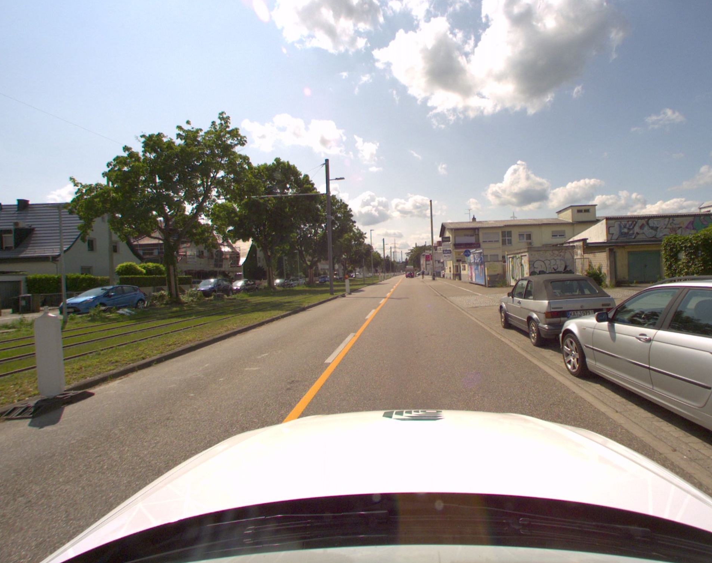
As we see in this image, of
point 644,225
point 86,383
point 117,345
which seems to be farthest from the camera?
point 644,225

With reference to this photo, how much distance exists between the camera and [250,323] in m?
12.6

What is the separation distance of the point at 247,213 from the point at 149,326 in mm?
23209

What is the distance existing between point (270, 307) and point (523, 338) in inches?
547

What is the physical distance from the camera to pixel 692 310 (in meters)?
3.04

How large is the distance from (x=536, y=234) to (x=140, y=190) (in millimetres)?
46376

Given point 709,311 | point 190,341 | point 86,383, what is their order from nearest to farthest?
point 709,311, point 86,383, point 190,341

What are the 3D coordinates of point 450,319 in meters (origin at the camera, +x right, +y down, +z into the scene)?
(3.07, 1.19, 11.33)

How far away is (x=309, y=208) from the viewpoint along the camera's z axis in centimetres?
3750

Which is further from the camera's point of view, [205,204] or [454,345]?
[205,204]

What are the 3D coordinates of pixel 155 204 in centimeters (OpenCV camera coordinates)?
(-1066, -417, 2145)

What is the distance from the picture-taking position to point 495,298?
16669mm

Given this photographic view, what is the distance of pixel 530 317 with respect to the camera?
728 centimetres

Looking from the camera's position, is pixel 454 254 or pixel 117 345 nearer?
pixel 117 345

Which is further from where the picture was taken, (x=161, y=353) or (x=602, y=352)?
(x=161, y=353)

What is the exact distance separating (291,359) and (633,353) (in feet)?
17.9

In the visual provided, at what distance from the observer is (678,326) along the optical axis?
120 inches

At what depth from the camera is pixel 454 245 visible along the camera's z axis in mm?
49415

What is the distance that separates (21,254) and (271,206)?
19.9 meters

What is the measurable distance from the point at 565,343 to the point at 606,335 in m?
1.14

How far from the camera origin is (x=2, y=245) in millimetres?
34938

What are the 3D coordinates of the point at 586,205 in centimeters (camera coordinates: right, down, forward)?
(3307, -1069, 4741)

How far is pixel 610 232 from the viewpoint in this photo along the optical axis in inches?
1027
